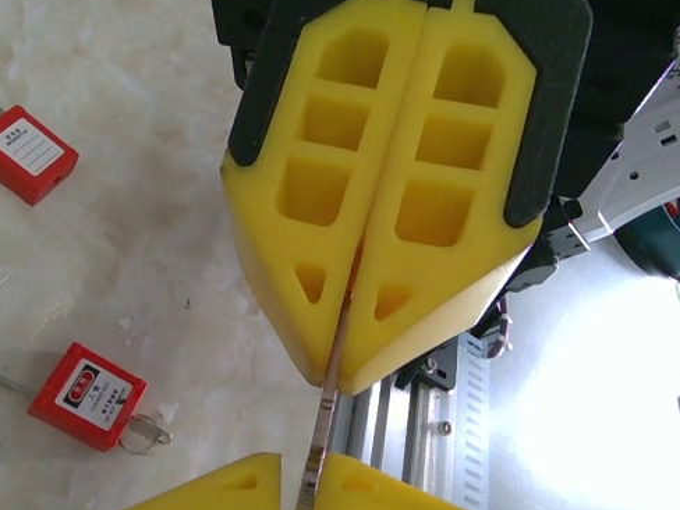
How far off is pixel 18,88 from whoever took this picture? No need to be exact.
Around 34cm.
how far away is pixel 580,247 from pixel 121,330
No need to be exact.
Around 31cm.
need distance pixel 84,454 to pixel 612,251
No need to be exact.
Around 75cm.
